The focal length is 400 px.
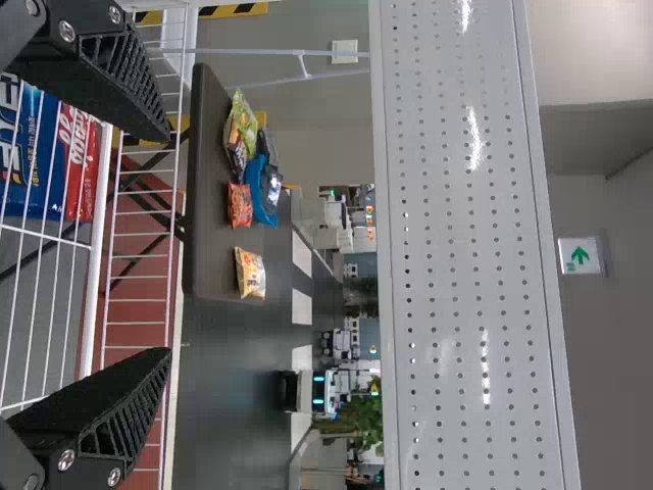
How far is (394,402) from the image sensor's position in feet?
1.374

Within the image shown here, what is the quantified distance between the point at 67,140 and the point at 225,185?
96.1cm

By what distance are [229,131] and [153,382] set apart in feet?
4.539

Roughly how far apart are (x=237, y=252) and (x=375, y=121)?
3.613 ft

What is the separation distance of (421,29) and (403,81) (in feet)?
0.245

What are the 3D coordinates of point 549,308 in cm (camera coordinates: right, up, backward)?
(23.1, -7.0, -42.2)

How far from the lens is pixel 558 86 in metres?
1.678

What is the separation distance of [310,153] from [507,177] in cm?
165.7

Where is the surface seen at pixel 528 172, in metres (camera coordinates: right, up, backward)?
(0.223, 0.080, -0.452)

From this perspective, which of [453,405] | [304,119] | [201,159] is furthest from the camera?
[304,119]

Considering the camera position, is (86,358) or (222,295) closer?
(86,358)

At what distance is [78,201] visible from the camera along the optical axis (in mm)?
485

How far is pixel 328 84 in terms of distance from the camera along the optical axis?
1.768 m

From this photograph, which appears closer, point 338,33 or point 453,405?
point 453,405

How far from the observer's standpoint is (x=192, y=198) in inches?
47.82

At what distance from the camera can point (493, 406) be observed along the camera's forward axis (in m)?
0.409

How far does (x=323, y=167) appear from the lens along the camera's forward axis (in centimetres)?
219.4

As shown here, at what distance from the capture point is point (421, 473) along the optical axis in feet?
1.324

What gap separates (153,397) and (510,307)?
0.385 m

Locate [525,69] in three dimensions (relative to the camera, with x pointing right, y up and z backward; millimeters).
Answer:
(234, 208, -478)

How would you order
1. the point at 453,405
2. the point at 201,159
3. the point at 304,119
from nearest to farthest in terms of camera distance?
the point at 453,405
the point at 201,159
the point at 304,119

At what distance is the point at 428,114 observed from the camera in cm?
47.5

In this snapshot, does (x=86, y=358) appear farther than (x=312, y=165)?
No
